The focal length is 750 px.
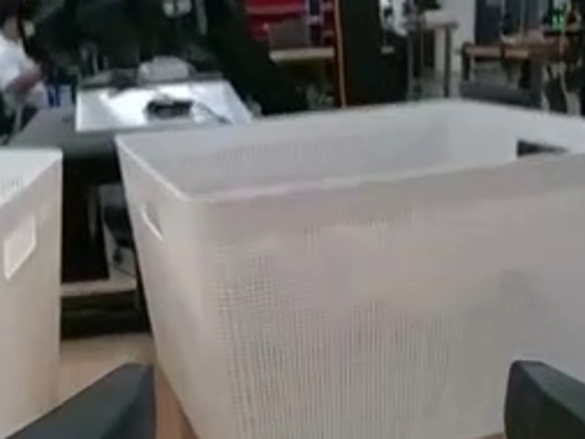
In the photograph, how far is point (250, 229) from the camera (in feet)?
1.42

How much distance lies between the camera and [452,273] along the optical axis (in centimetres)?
49.6

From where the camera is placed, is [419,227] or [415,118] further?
[415,118]

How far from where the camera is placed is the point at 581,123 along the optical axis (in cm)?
63.5

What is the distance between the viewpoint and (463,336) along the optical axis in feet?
1.71

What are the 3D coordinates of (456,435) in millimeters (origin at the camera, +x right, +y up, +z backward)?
(121, -160, -550)

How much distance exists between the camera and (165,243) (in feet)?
1.69

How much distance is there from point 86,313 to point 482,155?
440 mm

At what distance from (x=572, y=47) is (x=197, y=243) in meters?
4.88

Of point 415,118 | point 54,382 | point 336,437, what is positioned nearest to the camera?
point 336,437

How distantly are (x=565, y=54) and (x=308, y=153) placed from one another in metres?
4.52

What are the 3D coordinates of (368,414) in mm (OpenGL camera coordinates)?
(52, -135, -513)

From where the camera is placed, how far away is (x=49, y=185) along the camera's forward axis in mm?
559

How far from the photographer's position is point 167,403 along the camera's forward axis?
0.64 metres

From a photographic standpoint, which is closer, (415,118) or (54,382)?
(54,382)

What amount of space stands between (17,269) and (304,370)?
0.20 m

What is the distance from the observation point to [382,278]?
18.76 inches

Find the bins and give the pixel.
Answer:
(398,289)
